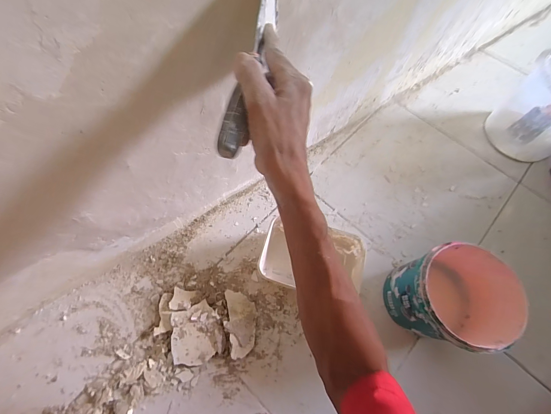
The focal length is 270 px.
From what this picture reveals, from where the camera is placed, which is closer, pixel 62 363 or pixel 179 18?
pixel 179 18

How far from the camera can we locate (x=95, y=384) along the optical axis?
18.96 inches

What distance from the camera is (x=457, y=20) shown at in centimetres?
66.9

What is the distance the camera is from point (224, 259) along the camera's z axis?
23.04 inches

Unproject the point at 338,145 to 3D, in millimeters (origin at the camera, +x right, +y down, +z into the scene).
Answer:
(168, -165, 728)

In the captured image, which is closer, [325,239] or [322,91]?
[325,239]

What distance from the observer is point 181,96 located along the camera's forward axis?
32.3cm

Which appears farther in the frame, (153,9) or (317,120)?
(317,120)

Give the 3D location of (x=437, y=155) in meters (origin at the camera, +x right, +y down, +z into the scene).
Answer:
(0.429, -0.136, 0.737)

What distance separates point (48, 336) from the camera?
50.6cm

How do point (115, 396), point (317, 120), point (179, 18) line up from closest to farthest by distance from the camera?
point (179, 18) → point (115, 396) → point (317, 120)

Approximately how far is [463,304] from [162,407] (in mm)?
598

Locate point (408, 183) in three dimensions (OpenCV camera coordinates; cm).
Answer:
(33.6, -5.8, 69.7)

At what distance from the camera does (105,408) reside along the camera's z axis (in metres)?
0.468

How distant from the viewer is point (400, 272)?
0.539 metres

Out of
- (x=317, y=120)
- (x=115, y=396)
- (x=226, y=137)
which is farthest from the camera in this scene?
(x=317, y=120)

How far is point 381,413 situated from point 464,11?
33.00 inches

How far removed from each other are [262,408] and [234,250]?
0.979 feet

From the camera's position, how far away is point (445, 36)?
27.65 inches

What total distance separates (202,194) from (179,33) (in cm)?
32.6

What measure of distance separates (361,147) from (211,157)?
440mm

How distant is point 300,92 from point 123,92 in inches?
7.24

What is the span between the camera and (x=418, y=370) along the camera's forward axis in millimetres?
541
